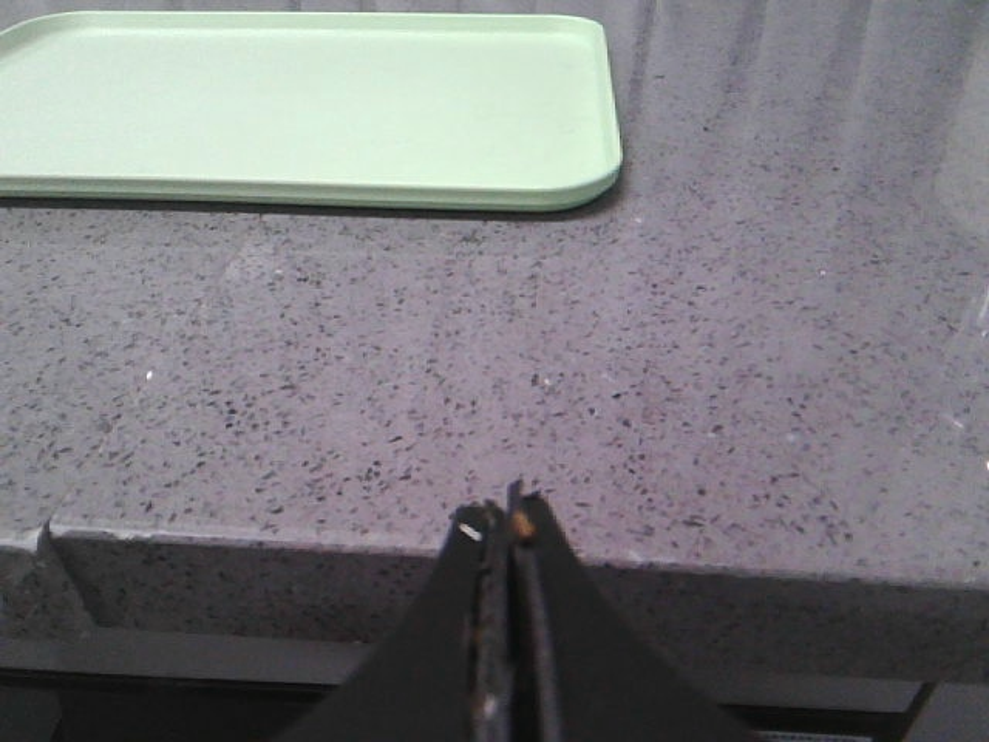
Which way is the tray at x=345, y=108 from the gripper, left or right?
Left, as far as I can tell.
In the gripper's frame of reference, is the tray up or down from the jaws' axis, and how much in centimetres?
Move 5.1 cm up.
How much approach distance remains between the fingertips and the tray in centimetres?
Around 30.6 cm forward.
